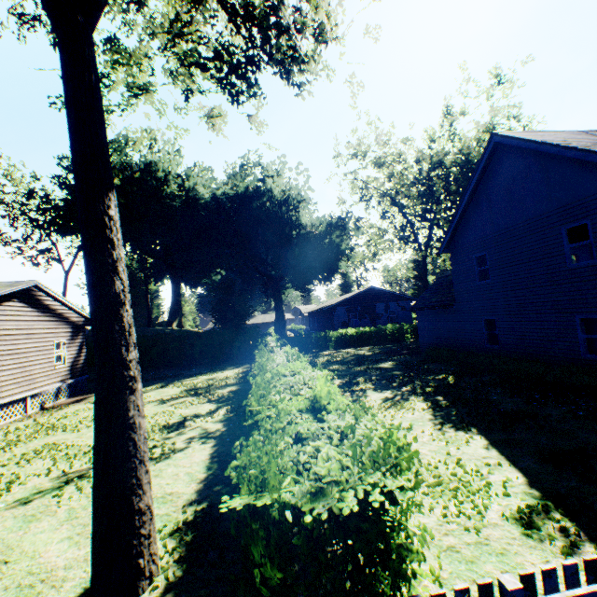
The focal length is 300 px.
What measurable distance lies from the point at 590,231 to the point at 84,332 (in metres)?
27.1

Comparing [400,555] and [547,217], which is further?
[547,217]

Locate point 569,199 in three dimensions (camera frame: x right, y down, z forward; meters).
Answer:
(10.44, -3.83, 11.50)

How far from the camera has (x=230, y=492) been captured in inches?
245

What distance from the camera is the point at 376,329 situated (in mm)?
31953

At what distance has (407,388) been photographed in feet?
42.7

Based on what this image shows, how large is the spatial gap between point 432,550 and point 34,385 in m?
19.2

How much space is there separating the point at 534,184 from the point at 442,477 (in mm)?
13123

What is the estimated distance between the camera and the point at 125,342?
4305 mm

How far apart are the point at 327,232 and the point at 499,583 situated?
122 ft

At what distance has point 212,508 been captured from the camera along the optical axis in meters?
5.71

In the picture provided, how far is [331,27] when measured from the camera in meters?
11.1

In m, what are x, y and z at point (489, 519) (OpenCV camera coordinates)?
(3.04, 3.51, 4.75)

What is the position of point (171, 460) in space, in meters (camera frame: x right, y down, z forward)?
(-3.42, 4.35, 8.02)

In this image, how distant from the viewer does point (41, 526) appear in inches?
223

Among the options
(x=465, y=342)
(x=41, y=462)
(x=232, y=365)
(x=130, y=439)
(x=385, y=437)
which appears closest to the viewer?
(x=385, y=437)

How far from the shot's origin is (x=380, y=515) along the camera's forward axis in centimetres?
219

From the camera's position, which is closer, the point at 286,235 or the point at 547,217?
the point at 547,217

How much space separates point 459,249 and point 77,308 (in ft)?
78.2

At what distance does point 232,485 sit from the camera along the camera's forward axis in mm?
6469

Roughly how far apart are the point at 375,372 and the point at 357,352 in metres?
9.94

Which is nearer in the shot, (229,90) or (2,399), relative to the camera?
(229,90)

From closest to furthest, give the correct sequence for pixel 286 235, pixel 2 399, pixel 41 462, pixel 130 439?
1. pixel 130 439
2. pixel 41 462
3. pixel 2 399
4. pixel 286 235
